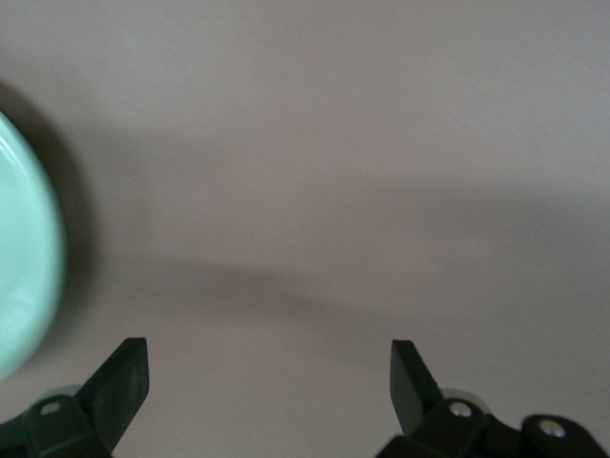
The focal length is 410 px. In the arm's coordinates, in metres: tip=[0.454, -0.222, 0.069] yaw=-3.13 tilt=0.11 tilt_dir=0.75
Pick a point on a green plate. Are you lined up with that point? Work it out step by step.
Green plate: pixel (6, 229)
Spot straight below the gripper: (288, 292)
Error right in the image ≈ -0.168 m
Error up in the image ≈ 0.038 m
Image right, in the arm's axes = (cos(yaw), sin(yaw)) = (cos(-3.13), sin(-3.13)) = (-1.000, -0.012)
Image up, in the arm's axes = (-sin(yaw), cos(yaw)) = (0.012, -1.000)
Move = error right * image right + error up * image up = -0.168 * (-1.000, -0.012) + 0.038 * (0.012, -1.000) = (0.168, -0.036) m
Goal = tip + move = (0.454, -0.222) + (0.168, -0.036) = (0.622, -0.258) m
Length of the move = sqrt(0.168^2 + (-0.036)^2) = 0.172 m
Lined up (within 0.02 m)? 0.172 >= 0.02, so no
